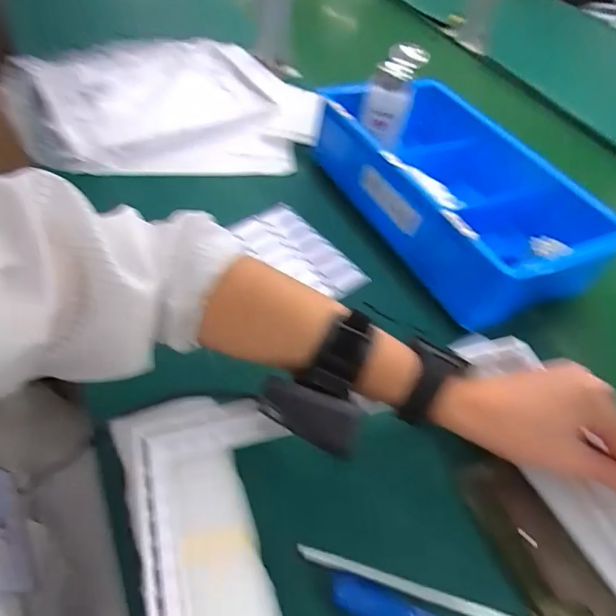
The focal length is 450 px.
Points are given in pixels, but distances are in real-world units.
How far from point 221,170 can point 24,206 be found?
0.401 m

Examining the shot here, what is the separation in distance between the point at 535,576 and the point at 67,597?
0.391 metres

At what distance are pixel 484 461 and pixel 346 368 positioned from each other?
161 millimetres

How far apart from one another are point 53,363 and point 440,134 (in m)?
0.519

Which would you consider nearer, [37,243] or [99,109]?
[37,243]

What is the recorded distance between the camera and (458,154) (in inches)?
23.26

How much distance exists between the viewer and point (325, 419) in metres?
0.297

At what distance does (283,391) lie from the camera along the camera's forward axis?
305mm

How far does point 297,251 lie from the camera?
0.538m

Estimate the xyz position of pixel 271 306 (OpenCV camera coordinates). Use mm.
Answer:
(-25, -1, 297)

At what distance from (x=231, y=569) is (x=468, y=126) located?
0.566 m

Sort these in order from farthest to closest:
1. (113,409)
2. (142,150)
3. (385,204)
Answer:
(142,150) > (385,204) > (113,409)

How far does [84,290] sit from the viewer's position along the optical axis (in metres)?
0.260

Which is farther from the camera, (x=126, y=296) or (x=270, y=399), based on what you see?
(x=270, y=399)

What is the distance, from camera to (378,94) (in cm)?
56.2

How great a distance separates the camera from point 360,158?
1.808 feet

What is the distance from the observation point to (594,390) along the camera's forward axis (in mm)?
294

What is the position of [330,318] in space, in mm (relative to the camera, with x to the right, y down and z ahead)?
(15, 7, 306)

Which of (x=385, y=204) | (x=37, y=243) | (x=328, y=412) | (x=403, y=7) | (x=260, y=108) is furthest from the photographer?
(x=403, y=7)

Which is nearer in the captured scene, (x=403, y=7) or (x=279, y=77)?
(x=279, y=77)

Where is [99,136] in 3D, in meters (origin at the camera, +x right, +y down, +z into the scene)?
(-0.299, -0.246, 0.639)

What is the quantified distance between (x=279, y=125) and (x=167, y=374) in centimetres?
47.5

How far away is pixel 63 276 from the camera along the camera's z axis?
25.6 centimetres
